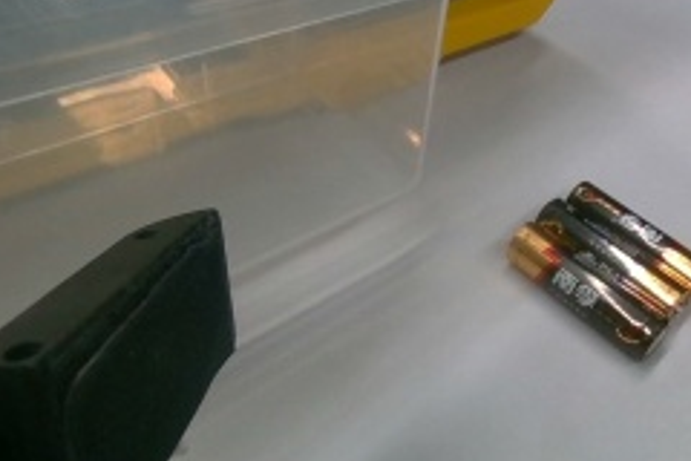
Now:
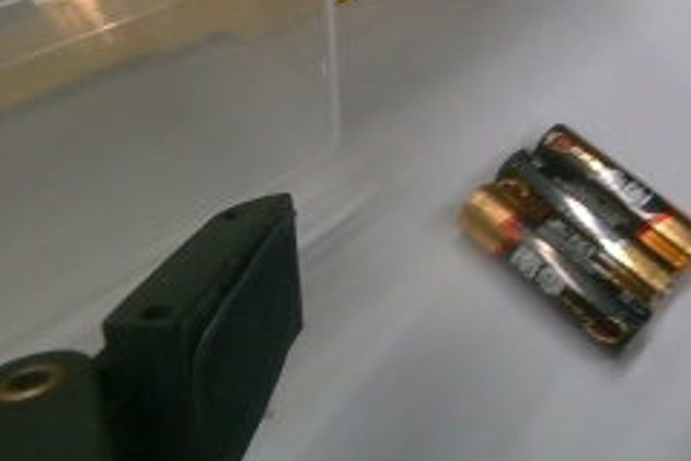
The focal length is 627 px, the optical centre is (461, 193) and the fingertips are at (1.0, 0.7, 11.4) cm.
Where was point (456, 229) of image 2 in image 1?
[504, 259]
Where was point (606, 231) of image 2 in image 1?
[628, 260]
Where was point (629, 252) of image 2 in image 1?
[647, 276]
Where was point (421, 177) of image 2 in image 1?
[472, 221]
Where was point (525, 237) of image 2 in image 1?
[564, 262]
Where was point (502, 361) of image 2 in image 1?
[545, 360]
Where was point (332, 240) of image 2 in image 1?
[402, 265]
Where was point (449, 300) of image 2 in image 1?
[499, 312]
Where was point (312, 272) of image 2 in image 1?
[385, 289]
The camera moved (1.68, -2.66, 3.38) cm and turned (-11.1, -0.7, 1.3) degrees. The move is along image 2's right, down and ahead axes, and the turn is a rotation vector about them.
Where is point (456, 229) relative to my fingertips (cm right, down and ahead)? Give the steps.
Same point in image 1: (504, 259)
Lens distortion: small
Without the rotation = (504, 259) rotated by (11.1, 0.7, -1.3) degrees = (512, 136)
Disparity in y = 136 - 229 = -93 px
Pixels from centre = 136 - 193 = -57 px
Depth = (focal length · move down - pixels from centre · move ahead) / disparity = (627 · (-2.66) - (-57) · 3.38) / (-93) = (-1667.82 - (-192.66)) / (-93) = -1475.16 / (-93) = 15.9 cm
Right of the camera = (x - centre x) · depth / focal length = (456 - 461) · 15.9 / 627 = -0.1 cm
Down from the camera = (y - centre y) · depth / focal length = (229 - 193) · 15.9 / 627 = 0.9 cm
From the fingertips = (right, down, depth) - fingertips = (-0.1, 0.9, 15.9) - (1.0, 0.7, 11.4) = (-1.1, 0.2, 4.5) cm
Between the fingers? no
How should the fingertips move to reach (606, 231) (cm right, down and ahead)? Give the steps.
Same point in image 1: (628, 260)
Lens distortion: small
Without the rotation = (628, 260) rotated by (11.1, 0.7, -1.3) degrees = (636, 134)
Disparity in y = 134 - 231 = -97 px
Pixels from centre = 134 - 193 = -59 px
Depth = (focal length · move down - pixels from centre · move ahead) / disparity = (627 · (-2.66) - (-59) · 3.38) / (-97) = (-1667.82 - (-199.42)) / (-97) = -1468.4 / (-97) = 15.1 cm
Right of the camera = (x - centre x) · depth / focal length = (606 - 461) · 15.1 / 627 = 3.5 cm
Down from the camera = (y - centre y) · depth / focal length = (231 - 193) · 15.1 / 627 = 0.9 cm
From the fingertips = (right, down, depth) - fingertips = (3.5, 0.9, 15.1) - (1.0, 0.7, 11.4) = (2.5, 0.2, 3.7) cm
Between the fingers? no
